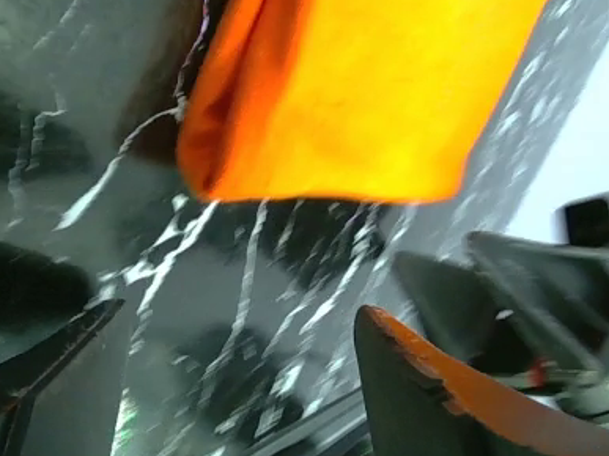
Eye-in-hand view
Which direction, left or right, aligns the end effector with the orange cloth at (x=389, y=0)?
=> right
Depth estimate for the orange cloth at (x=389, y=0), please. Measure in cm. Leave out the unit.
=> 17.3
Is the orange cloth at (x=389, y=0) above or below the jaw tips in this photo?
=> above
